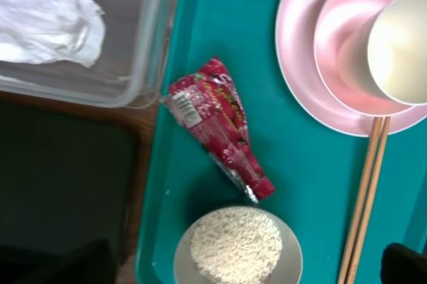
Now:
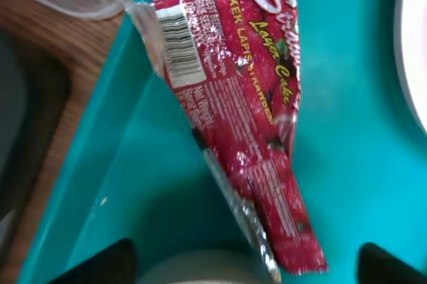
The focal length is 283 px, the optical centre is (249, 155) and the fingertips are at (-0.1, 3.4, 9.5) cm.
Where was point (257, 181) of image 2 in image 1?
[237, 160]
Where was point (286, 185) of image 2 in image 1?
[249, 159]
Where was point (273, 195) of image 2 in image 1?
[245, 165]
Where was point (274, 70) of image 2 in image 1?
[231, 108]
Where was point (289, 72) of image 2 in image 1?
[238, 107]
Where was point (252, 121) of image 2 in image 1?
[227, 133]
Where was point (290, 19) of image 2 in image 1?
[230, 85]
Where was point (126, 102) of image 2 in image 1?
[168, 140]
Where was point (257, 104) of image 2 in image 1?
[228, 125]
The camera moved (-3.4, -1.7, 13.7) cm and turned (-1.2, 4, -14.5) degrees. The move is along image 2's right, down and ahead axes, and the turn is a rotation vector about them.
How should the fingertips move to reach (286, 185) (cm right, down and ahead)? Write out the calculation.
Same point in image 1: (249, 159)
Lens distortion: small
Corrected for the turn = (249, 159) rotated by (1.2, -4, 14.5) degrees = (229, 151)
Disparity in x = 229 - 286 = -57 px
Pixels from centre = 229 - 249 = -20 px
Depth = (focal length · move right - pixels from centre · move ahead) / disparity = (283 · (-3.4) - (-20) · 13.7) / (-57) = (-962.2 - (-274)) / (-57) = -688.2 / (-57) = 12.1 cm
Right of the camera = (x - centre x) · depth / focal length = (286 - 249) · 12.1 / 283 = 1.6 cm
Down from the camera = (y - centre y) · depth / focal length = (185 - 155) · 12.1 / 283 = 1.3 cm
Offset = (right, down, depth) - fingertips = (1.6, 1.3, 12.1) - (-0.1, 3.4, 9.5) = (1.7, -2.1, 2.6) cm
Between the fingers? no
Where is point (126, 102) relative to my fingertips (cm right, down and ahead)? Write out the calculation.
Same point in image 1: (168, 140)
Lens distortion: small
Corrected for the turn = (168, 140) rotated by (1.2, -4, 14.5) degrees = (153, 111)
Disparity in x = 153 - 126 = 27 px
Pixels from centre = 153 - 249 = -96 px
Depth = (focal length · move right - pixels from centre · move ahead) / disparity = (283 · (-3.4) - (-96) · 13.7) / 27 = (-962.2 - (-1315.2)) / 27 = 353 / 27 = 13.1 cm
Right of the camera = (x - centre x) · depth / focal length = (126 - 249) · 13.1 / 283 = -5.7 cm
Down from the camera = (y - centre y) · depth / focal length = (102 - 155) · 13.1 / 283 = -2.5 cm
Offset = (right, down, depth) - fingertips = (-5.7, -2.5, 13.1) - (-0.1, 3.4, 9.5) = (-5.6, -5.9, 3.6) cm
Between the fingers? no
